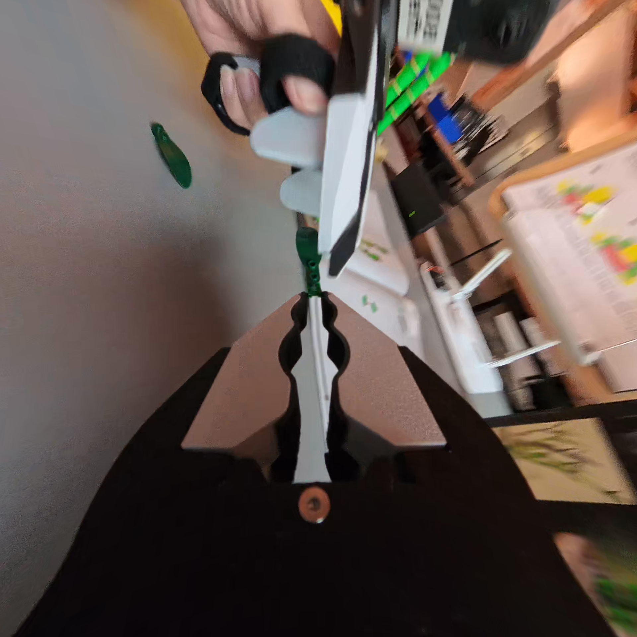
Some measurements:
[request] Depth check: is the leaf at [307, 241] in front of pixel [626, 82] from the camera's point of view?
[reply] Yes
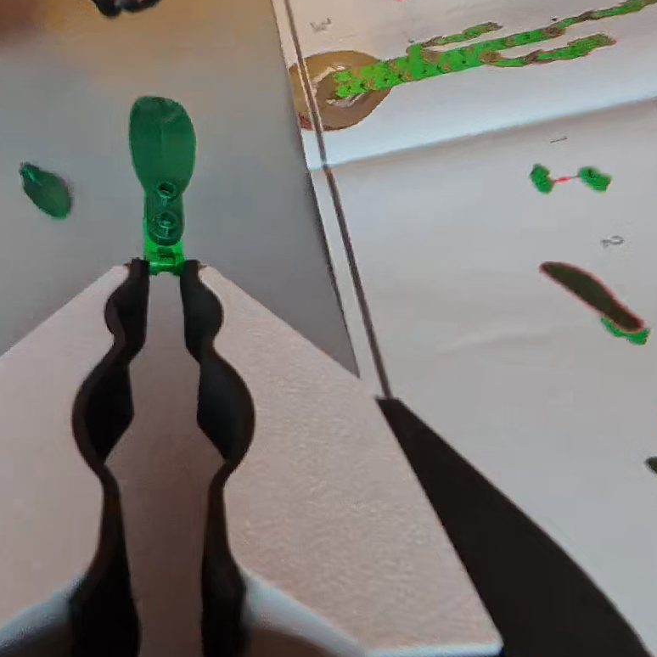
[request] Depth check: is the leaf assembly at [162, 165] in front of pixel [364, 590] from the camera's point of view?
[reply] No
